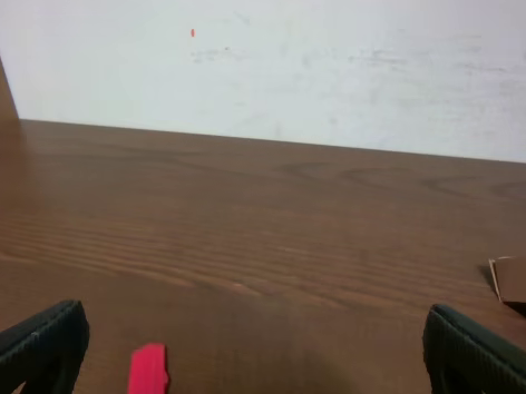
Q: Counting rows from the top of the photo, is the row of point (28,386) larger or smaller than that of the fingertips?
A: Larger.
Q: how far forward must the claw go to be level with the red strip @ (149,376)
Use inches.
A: 3.8 inches.
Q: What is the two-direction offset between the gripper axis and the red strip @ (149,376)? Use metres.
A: Left: 0.070 metres; down: 0.150 metres.
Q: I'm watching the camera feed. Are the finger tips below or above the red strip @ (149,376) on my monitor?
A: Above.
